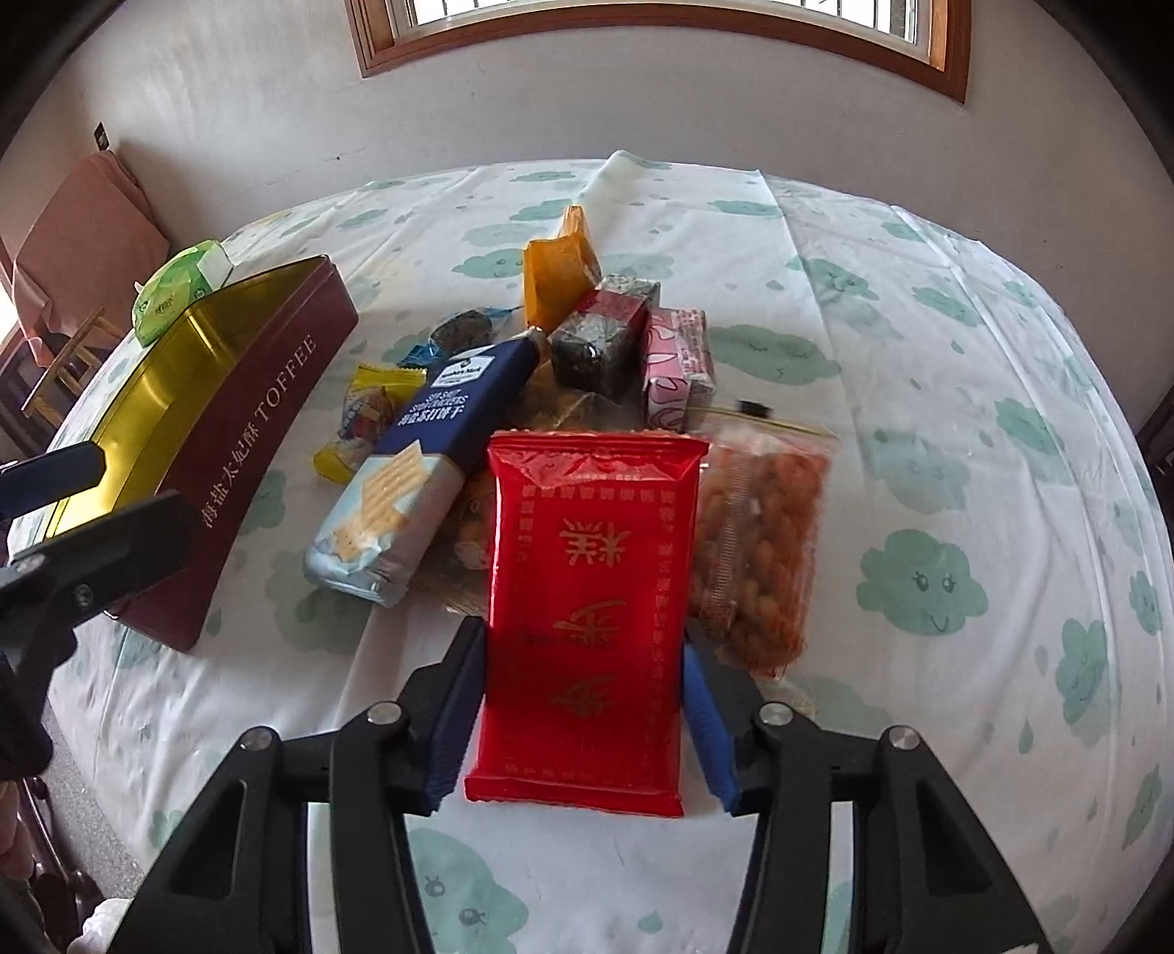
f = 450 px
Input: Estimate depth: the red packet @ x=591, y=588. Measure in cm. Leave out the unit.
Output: 11.1
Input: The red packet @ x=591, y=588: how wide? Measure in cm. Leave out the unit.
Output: 4.9
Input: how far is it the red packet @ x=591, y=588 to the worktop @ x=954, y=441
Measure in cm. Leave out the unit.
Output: 20.0
